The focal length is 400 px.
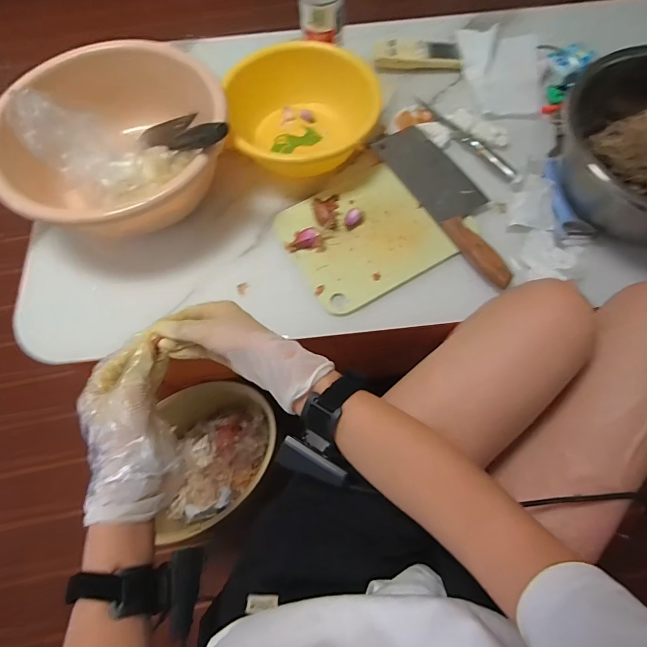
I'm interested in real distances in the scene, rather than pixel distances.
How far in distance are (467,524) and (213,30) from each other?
220.4cm

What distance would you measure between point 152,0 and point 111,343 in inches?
75.53

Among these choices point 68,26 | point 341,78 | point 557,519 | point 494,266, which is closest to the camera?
point 557,519

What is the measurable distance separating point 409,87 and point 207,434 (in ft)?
2.220

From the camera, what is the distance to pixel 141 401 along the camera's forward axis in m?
0.397

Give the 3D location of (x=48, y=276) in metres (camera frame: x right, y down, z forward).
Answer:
(-0.360, -0.061, 0.518)

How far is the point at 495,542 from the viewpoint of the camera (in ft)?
0.961

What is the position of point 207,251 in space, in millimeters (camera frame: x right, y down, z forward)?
(-159, -98, 541)

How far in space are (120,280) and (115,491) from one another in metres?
0.275

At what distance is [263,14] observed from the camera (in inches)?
68.45

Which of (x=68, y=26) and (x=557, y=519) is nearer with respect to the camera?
(x=557, y=519)

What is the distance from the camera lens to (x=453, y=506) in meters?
0.312

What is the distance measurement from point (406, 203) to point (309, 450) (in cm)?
36.1

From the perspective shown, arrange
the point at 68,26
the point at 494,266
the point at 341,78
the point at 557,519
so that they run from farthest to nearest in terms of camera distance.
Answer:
the point at 68,26, the point at 341,78, the point at 494,266, the point at 557,519

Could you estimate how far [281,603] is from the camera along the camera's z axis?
338 millimetres

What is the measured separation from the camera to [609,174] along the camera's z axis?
437mm

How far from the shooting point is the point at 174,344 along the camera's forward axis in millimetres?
426

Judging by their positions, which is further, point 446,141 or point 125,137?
point 446,141

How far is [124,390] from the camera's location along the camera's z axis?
0.387 meters

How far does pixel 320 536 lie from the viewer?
1.231ft

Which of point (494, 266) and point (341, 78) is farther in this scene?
point (341, 78)

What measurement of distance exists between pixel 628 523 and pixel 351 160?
143.7cm

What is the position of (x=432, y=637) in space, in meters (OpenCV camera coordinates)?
(0.078, 0.223, 0.282)
